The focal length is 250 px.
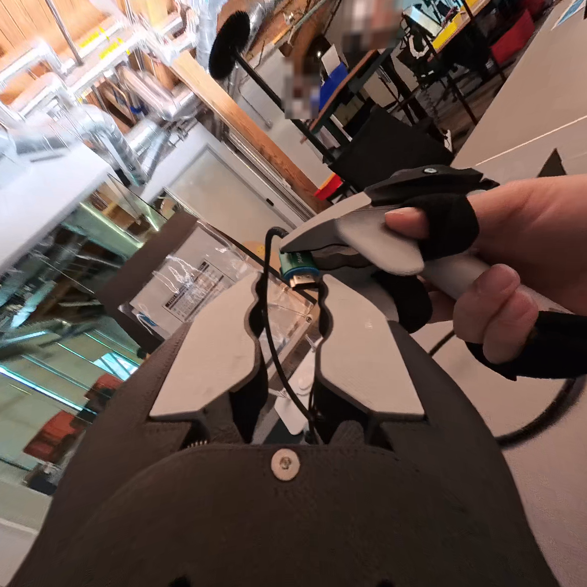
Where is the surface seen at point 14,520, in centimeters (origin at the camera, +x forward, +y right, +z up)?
(218.8, -247.6, -201.7)

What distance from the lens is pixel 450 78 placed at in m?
2.662

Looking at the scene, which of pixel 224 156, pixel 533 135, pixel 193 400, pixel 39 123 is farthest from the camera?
pixel 224 156

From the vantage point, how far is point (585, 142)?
0.351m

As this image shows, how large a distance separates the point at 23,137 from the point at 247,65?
1.828m

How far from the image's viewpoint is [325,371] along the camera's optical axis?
0.074m

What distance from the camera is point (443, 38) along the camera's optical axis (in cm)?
298.0

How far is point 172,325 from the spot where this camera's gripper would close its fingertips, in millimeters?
424

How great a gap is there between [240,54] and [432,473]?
2331 mm

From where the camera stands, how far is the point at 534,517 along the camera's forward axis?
0.704 feet

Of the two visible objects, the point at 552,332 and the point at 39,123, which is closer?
the point at 552,332

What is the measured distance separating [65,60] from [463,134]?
379.9 centimetres

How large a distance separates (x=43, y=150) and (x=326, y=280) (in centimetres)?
304.1

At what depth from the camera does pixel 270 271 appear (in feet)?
1.731

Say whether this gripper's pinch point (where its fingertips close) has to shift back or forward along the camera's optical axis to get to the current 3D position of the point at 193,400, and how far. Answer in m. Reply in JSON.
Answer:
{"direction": "back", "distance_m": 0.078}

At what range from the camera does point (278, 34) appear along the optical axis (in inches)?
176.63

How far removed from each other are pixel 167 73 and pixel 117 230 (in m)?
2.750

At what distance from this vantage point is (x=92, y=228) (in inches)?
144.10

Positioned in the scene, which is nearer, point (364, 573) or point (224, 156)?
point (364, 573)

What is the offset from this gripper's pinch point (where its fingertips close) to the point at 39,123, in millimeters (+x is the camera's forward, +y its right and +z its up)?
(1915, -2125, 1411)

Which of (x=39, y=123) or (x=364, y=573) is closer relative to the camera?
(x=364, y=573)

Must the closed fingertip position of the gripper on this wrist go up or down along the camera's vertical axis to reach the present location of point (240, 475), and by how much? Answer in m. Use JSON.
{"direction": "down", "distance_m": 0.045}

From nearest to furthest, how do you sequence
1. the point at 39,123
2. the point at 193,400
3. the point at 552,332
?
the point at 193,400, the point at 552,332, the point at 39,123

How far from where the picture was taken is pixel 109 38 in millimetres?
2189

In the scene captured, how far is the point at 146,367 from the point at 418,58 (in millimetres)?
4783

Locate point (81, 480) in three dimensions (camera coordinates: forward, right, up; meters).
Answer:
(0.051, -0.044, -0.039)

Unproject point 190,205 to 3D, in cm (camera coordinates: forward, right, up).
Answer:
(382.2, -160.6, 136.9)
